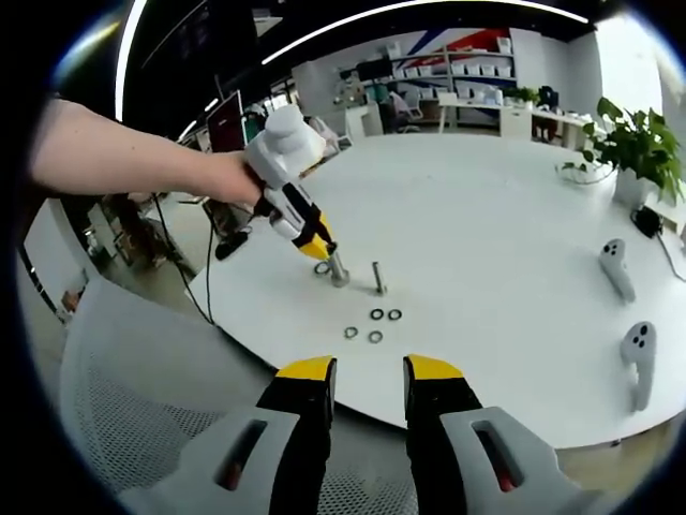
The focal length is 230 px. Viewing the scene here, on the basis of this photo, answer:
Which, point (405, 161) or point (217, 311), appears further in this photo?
point (405, 161)

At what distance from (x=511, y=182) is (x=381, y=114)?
3921mm

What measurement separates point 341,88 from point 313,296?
5.283 m

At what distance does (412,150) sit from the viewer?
0.843 metres

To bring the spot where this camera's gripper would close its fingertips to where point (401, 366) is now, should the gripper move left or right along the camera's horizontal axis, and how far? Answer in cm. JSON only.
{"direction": "right", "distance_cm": 3.8}

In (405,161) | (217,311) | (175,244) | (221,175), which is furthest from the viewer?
(175,244)

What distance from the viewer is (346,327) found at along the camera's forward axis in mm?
311

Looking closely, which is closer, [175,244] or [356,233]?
[356,233]

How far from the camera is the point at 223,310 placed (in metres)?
0.395

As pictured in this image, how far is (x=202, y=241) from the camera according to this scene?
190.5cm

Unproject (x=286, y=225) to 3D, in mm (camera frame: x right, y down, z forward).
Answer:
(-88, -39, 259)

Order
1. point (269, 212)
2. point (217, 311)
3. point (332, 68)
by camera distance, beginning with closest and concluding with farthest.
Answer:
1. point (269, 212)
2. point (217, 311)
3. point (332, 68)

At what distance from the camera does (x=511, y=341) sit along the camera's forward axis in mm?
227

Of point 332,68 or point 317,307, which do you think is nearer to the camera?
point 317,307

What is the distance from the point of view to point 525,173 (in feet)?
1.755

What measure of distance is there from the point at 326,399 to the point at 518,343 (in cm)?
26.5

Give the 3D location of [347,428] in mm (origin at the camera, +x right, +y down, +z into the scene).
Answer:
(-14, 192, 204)

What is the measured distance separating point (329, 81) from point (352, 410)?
229.58 inches

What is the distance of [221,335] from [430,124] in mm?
5177

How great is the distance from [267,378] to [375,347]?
165 mm

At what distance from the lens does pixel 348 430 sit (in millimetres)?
202

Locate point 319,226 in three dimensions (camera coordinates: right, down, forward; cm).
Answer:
(-5.8, -4.5, 32.3)

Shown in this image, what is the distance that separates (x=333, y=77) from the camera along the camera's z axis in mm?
4035

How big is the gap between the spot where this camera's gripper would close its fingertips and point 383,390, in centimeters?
14.4

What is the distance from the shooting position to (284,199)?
10.04 inches

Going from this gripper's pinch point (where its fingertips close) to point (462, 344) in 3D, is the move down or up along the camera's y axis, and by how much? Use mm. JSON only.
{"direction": "down", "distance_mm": 52}

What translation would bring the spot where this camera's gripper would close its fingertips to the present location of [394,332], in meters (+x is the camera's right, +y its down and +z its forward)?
(0.035, 0.042, 0.161)
